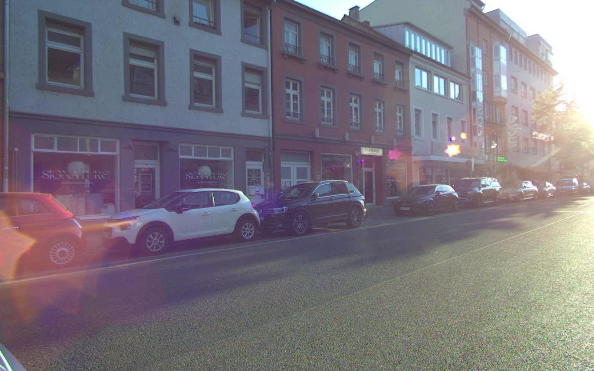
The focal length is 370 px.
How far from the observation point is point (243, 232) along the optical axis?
392 inches

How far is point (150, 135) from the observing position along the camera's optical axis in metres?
12.6

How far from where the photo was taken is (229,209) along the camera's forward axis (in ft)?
31.8

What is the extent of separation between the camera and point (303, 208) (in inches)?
443

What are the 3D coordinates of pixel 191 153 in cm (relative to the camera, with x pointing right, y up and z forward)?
(-393, 116, 1376)

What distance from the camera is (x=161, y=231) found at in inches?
333

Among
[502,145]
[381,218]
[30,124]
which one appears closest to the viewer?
[30,124]

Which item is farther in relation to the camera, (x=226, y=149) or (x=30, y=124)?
(x=226, y=149)

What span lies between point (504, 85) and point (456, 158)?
12.5 meters

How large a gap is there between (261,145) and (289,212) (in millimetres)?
5690

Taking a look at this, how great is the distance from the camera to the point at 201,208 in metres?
9.19

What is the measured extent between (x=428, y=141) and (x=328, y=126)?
10.6 meters

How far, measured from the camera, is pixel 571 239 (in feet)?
29.9

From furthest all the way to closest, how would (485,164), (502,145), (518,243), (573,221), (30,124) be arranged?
(502,145)
(485,164)
(573,221)
(30,124)
(518,243)

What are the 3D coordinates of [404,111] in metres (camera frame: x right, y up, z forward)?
(7.04, 4.72, 24.10)

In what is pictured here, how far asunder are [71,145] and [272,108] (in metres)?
8.00

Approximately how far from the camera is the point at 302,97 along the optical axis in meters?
17.7

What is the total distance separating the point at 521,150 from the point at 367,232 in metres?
36.8

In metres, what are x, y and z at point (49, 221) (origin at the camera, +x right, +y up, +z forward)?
(-4.77, -0.66, 7.15)

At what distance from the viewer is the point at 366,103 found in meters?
21.2

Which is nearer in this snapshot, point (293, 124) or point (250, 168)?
point (250, 168)

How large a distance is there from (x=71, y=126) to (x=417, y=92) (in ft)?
69.6

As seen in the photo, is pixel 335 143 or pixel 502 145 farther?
pixel 502 145
